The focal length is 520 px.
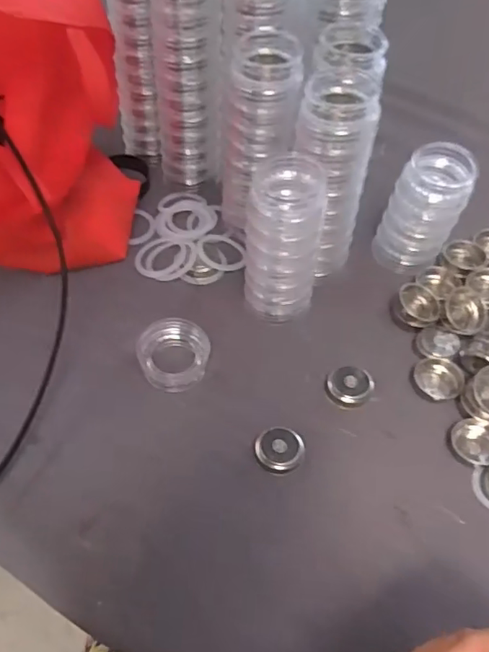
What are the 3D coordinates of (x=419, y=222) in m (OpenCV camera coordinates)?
(0.176, -0.097, 0.596)

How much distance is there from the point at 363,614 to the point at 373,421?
0.590 feet

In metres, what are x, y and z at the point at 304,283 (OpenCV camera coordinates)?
(0.056, -0.036, 0.550)

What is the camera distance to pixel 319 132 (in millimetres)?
500

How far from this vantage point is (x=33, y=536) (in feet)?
1.31

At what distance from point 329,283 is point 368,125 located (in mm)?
153

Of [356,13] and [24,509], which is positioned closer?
[24,509]

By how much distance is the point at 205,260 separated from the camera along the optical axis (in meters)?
0.60

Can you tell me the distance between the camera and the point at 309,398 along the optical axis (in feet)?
1.67

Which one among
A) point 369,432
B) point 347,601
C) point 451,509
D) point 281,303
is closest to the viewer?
point 347,601

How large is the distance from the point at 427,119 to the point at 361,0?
303mm

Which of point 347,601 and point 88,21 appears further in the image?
point 88,21

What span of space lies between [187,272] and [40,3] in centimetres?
26.0

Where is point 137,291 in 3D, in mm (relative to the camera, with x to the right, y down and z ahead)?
(-118, -32, 578)

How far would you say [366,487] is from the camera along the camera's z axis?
458 millimetres

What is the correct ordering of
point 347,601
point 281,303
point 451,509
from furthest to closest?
point 281,303 > point 451,509 > point 347,601

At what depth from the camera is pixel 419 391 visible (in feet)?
1.71

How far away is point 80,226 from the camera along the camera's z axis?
1.886 ft

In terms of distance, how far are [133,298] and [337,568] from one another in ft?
1.12

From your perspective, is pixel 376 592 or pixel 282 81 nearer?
pixel 376 592

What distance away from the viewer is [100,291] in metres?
0.57

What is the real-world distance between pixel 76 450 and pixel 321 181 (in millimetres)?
313

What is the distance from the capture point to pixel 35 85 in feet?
1.63
